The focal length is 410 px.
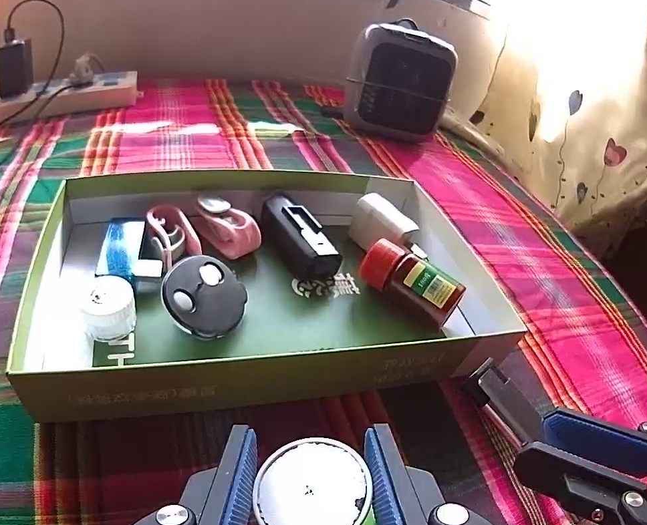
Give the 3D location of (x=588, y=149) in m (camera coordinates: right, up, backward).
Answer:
(0.430, 0.203, -0.559)

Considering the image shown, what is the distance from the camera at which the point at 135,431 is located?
14.6 centimetres

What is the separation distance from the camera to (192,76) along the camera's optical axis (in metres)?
0.538

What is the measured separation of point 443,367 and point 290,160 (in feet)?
0.788

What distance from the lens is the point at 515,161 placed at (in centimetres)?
62.1

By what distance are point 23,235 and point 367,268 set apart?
22.0 centimetres

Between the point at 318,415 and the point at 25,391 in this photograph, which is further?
the point at 318,415

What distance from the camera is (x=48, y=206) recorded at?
0.798 ft

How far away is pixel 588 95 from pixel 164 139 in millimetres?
626

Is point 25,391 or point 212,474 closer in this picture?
point 212,474

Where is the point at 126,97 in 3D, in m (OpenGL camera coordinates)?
(-0.217, 0.195, -0.404)

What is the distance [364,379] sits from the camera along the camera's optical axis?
6.98 inches

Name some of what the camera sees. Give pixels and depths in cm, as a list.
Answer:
- red-capped bottle (412, 278): 21.8 cm
- small green jar (317, 501): 9.5 cm
- green box (242, 388): 15.4 cm

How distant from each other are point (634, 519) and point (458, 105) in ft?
2.312

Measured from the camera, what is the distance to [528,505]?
0.156 meters

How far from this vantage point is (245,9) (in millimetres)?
506

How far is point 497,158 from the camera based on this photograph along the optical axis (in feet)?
1.835

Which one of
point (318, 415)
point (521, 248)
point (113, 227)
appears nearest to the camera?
point (318, 415)
